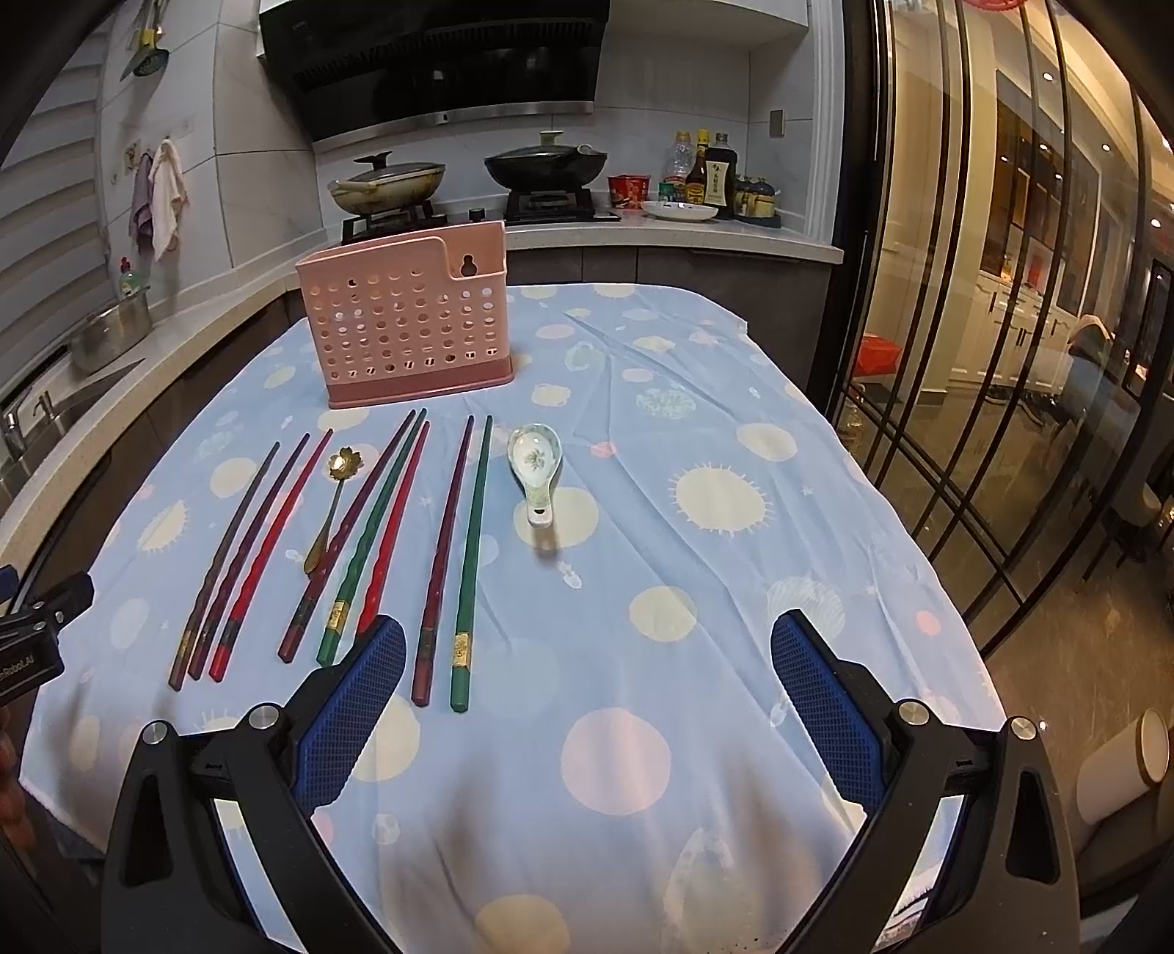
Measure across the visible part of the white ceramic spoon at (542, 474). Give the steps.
True size ~ 3.1 cm
Endpoints: (517, 482), (561, 469)
Size in pixels = sqrt((561 - 517)**2 + (482 - 469)**2) = 46 px
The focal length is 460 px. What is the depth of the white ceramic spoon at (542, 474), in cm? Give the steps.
Depth = focal length * true size / size in pixels = 460 * 3.1 / 46 = 31.0 cm
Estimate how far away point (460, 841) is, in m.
0.134
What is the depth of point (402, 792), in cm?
14.8
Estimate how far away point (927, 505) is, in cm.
83.2
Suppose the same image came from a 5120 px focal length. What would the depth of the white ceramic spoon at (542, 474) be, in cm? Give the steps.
Depth = focal length * true size / size in pixels = 5120 * 3.1 / 46 = 345.0 cm
